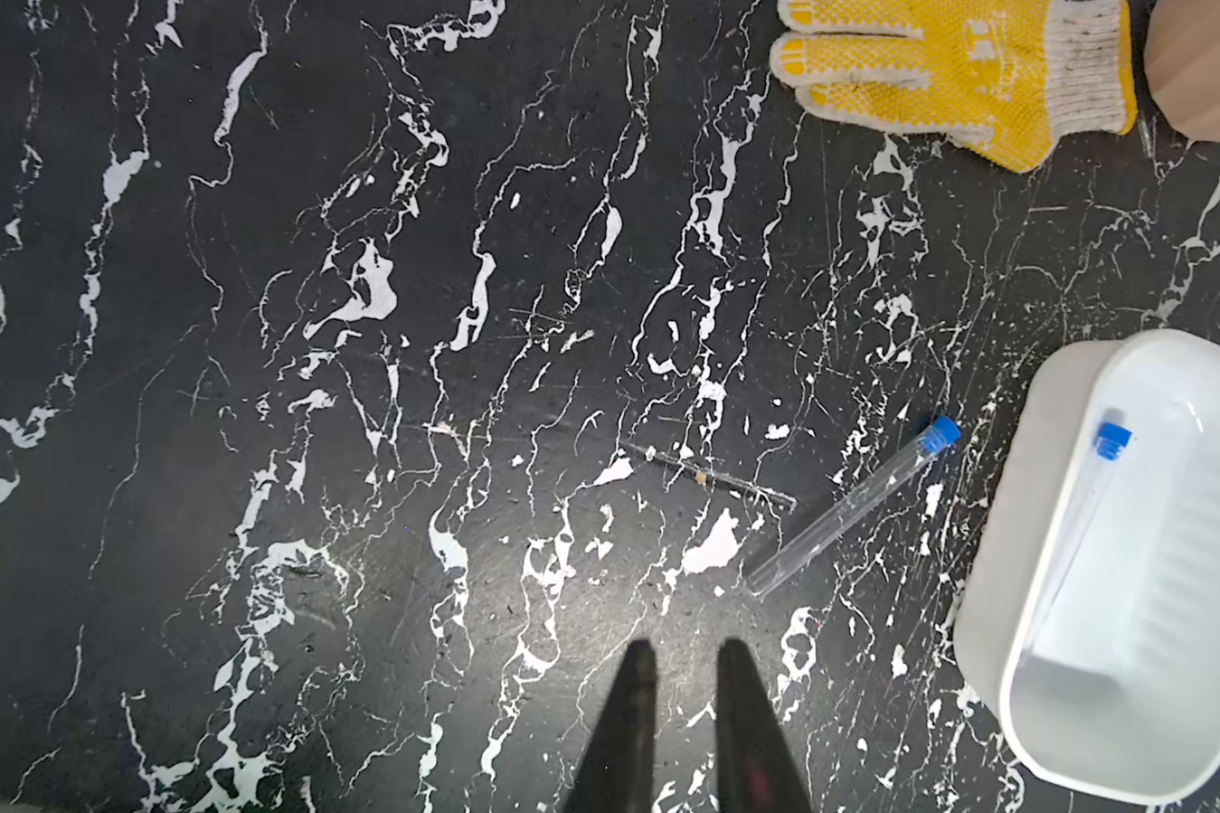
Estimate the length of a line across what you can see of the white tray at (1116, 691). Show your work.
Physical size: about 24.7 cm
Edge pixels: (1060, 783), (1205, 340)
Size in pixels = sqrt((1205 - 1060)^2 + (783 - 340)^2) = 466 px
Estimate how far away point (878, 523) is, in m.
0.380
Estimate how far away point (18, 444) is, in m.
0.295
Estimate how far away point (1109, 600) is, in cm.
40.9
